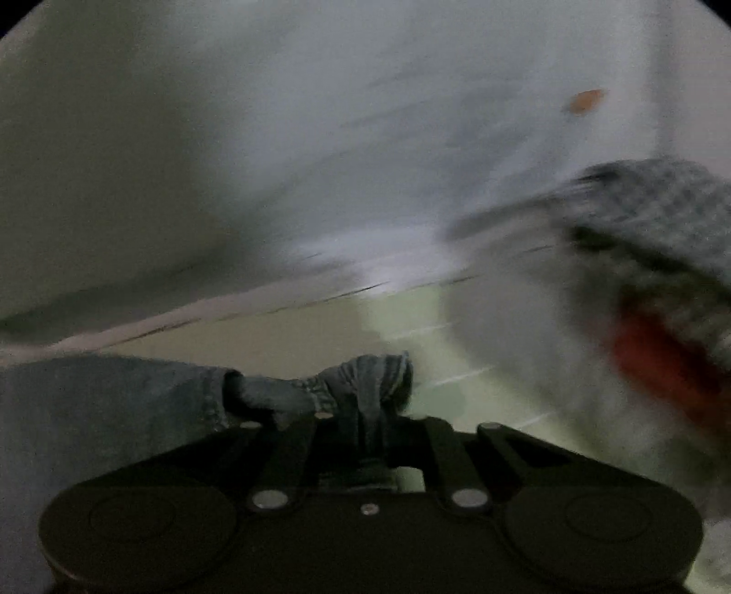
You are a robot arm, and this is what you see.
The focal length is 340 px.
What's the distance to the point at column 234, row 84 from the camera position? Round it.

16 centimeters

Camera-to-point at column 206, row 124 range? Round it.

16 centimeters

what depth is the point at column 317, row 263 at
Round it.

25 centimeters

I want the depth gap: how far behind the point at column 187, row 56 is the point at column 140, row 140? Round it.

2 centimeters

Please tell me the depth of the point at column 529, row 209 as seen from the camera. Round it.

27 centimeters

If I'm looking through this camera, how far away is the point at column 538, row 96? Round it.

22 centimeters

What's the spatial distance between the point at column 187, row 56 and the point at column 234, row 84? Round it.

4 centimeters

